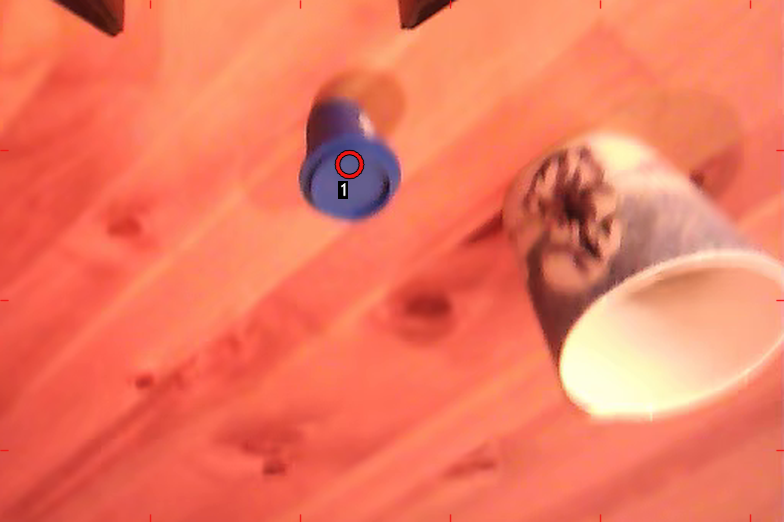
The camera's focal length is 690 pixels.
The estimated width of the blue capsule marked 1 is 3.3 centimeters.
